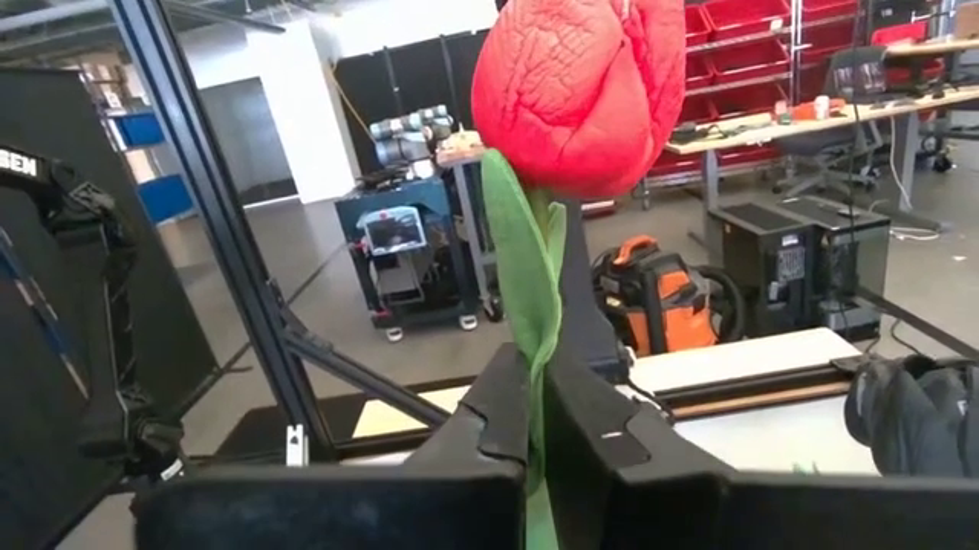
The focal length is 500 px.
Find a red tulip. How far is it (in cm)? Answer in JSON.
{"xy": [578, 67], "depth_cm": 8.3}
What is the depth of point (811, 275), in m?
2.009
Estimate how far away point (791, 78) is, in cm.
356.9
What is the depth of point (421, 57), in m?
4.470
